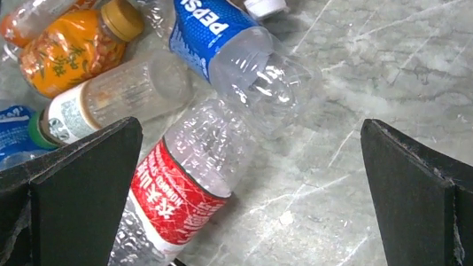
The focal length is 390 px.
- Is the yellow cap at <121, 17> over 8 cm wide?
Options: No | Yes
- No
- As the camera sees it, how much left or right, up or down, and forward or back does the yellow cap at <121, 17> need to travel to get to the bottle at <189, 173>?
Options: right by 7.9 cm; up by 12.2 cm; back by 8.7 cm | left by 7.9 cm; down by 12.2 cm; back by 8.7 cm | left by 7.9 cm; up by 12.2 cm; back by 8.7 cm | right by 7.9 cm; down by 12.2 cm; back by 8.7 cm
- right by 7.9 cm; down by 12.2 cm; back by 8.7 cm
